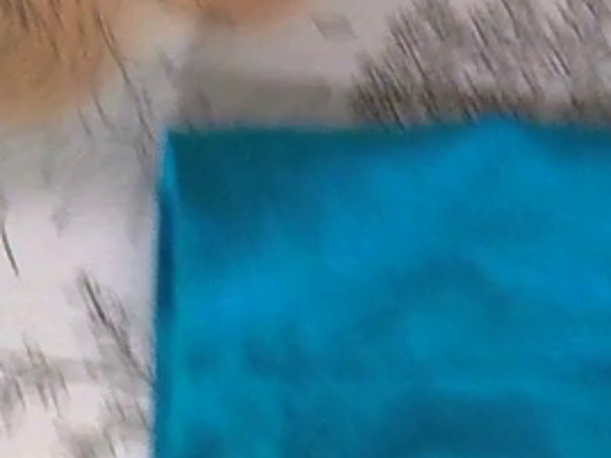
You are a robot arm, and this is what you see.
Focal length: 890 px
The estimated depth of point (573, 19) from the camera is 0.16 metres.
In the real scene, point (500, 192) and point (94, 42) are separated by 0.07 metres, point to point.
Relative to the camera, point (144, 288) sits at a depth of 0.14 metres.
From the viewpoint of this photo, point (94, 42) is 0.14 metres away.
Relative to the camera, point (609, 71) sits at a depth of 0.16 metres.
